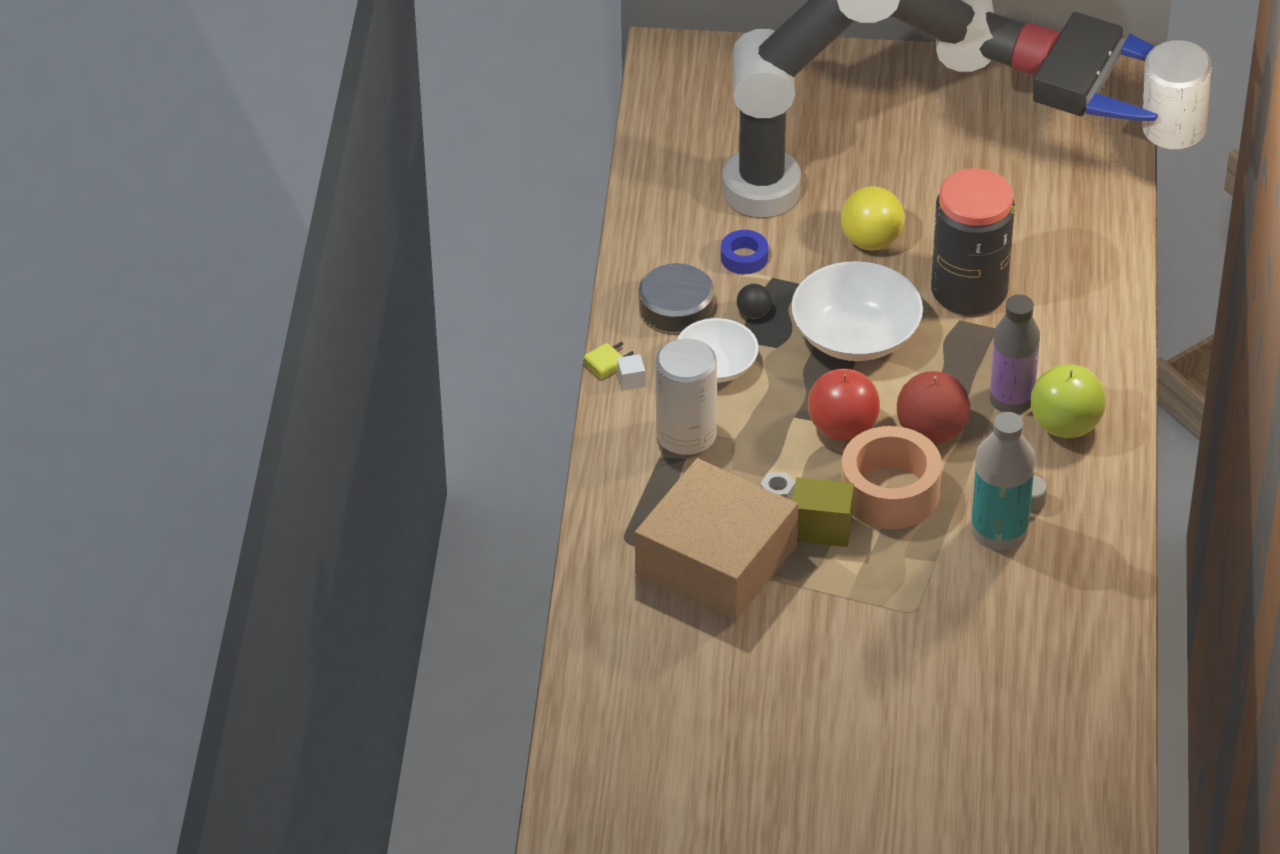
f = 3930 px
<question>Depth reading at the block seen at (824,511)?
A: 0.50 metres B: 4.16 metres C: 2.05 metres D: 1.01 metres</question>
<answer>B</answer>
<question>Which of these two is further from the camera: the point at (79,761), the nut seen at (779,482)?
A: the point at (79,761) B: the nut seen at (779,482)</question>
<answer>A</answer>
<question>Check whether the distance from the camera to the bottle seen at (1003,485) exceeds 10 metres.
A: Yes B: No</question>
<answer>B</answer>
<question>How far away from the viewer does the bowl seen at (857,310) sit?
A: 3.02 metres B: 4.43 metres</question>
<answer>B</answer>
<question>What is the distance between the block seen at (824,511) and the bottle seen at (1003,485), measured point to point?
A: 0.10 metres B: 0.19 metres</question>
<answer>B</answer>
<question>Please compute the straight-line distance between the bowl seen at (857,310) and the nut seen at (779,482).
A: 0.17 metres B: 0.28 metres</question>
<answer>B</answer>
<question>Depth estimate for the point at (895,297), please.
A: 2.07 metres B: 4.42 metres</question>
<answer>B</answer>
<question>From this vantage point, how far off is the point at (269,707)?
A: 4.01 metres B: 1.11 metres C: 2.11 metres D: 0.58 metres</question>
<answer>A</answer>
